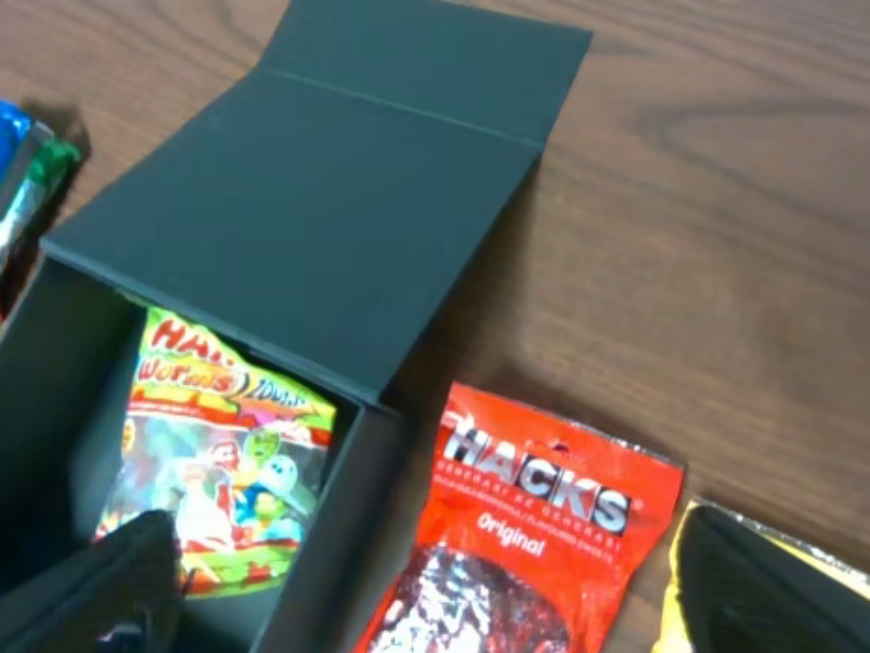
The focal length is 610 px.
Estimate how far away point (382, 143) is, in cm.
32.9
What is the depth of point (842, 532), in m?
0.26
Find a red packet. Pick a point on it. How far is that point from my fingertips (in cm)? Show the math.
Where the fingertips would meet: at (417, 557), depth ~ 9.5 cm
Red packet: at (547, 513), depth ~ 27.3 cm
Ahead = object depth - fingertip depth = 27.3 - 9.5 = 17.8 cm
Right of the fingertips ~ 5.8 cm
Down from the fingertips ~ 4.6 cm
Total distance = sqrt(ahead**2 + right**2 + down**2) = sqrt(17.8**2 + 5.8**2 + 4.6**2) = 19.3 cm
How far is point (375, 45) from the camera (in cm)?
38.3
